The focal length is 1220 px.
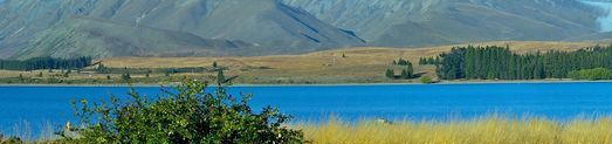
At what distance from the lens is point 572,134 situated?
19225mm

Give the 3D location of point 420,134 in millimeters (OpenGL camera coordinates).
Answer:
(1721, -937, -18286)

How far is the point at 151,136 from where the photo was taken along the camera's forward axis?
10.2 metres

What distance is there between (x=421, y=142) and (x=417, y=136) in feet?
2.48

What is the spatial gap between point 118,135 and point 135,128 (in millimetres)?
293

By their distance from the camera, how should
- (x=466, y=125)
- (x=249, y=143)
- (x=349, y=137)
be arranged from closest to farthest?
1. (x=249, y=143)
2. (x=349, y=137)
3. (x=466, y=125)

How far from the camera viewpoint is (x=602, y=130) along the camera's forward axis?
1992cm

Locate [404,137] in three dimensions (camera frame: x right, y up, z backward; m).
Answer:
(1.42, -0.95, -17.60)

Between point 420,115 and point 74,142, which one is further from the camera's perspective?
point 420,115

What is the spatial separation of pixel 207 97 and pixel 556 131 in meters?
10.2

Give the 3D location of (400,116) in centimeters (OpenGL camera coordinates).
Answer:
(444, -210, -5713)

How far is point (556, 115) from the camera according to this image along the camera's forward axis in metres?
57.6

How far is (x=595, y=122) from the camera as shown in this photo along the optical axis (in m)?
23.1

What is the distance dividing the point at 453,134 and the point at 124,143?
8484mm

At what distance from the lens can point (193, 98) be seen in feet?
35.1

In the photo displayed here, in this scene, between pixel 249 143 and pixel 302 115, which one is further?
pixel 302 115

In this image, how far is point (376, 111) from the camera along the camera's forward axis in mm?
68773

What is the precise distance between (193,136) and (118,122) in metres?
0.76

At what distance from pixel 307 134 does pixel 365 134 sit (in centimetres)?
88

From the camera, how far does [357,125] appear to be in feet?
69.3

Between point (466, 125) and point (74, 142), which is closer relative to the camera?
point (74, 142)

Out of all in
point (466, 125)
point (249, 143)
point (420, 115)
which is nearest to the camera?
point (249, 143)

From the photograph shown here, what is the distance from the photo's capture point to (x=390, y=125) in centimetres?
2091
